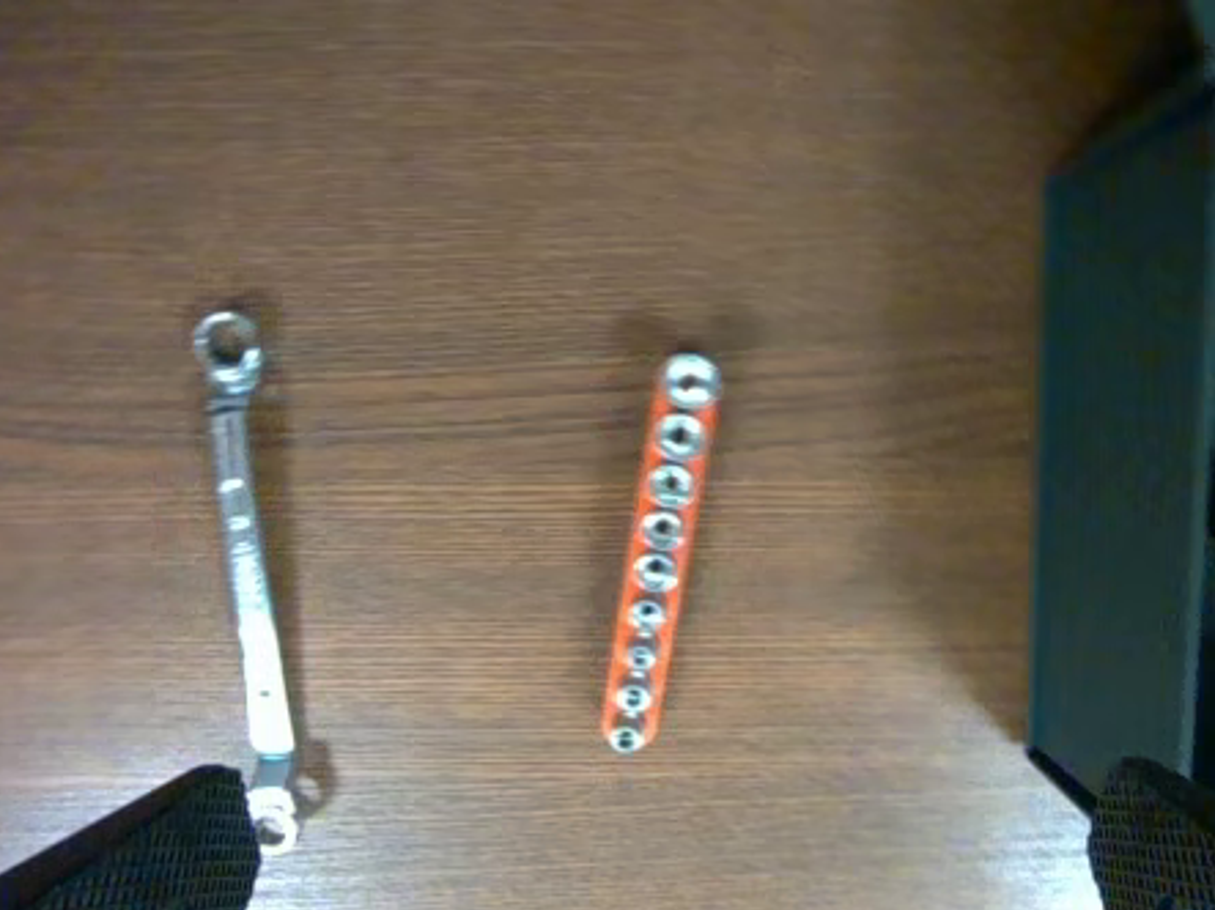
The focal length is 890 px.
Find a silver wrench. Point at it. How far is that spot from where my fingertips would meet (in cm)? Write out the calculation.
Where the fingertips would meet: pixel (672, 810), depth ≈ 9.5 cm
Silver wrench: pixel (229, 352), depth ≈ 27.2 cm
Forward = object depth - fingertip depth = 27.2 - 9.5 = 17.7 cm
Right of the fingertips ≈ -13.8 cm
Down from the fingertips ≈ -7.8 cm
Total distance = √(forward² + right² + down²) = √(17.7² + (-13.8)² + (-7.8)²) = 23.8 cm
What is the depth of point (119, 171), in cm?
26.7
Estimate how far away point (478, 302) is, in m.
0.271
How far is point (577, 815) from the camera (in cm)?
28.5
